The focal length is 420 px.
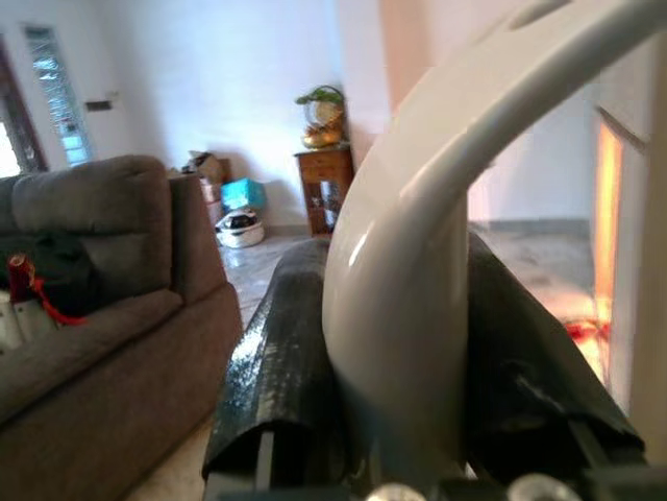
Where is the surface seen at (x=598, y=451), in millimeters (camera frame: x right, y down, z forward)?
(46, 36, 73)

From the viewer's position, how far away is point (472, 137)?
0.077m

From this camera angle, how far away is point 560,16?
0.074m

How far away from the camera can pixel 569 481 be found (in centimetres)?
7.4

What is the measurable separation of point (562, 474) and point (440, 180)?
0.192ft

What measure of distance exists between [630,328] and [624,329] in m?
0.059

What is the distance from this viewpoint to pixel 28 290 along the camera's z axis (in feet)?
3.461

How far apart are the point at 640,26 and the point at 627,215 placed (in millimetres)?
1060

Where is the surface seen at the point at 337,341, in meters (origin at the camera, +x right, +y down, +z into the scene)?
(0.001, 0.015, 0.063)

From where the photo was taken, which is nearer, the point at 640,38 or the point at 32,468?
the point at 640,38

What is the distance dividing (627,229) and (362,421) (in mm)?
1084

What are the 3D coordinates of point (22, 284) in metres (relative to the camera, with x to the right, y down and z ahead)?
(-0.746, 0.097, 1.012)

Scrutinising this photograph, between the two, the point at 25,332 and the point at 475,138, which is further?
the point at 25,332

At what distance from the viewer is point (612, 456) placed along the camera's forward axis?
7.6cm

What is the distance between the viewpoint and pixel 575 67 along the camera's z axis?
0.232ft

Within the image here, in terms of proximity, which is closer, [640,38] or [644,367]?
[640,38]

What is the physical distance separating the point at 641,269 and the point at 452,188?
3.307ft

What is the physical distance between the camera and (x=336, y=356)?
64 millimetres

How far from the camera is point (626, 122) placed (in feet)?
3.405

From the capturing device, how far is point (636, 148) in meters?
0.918
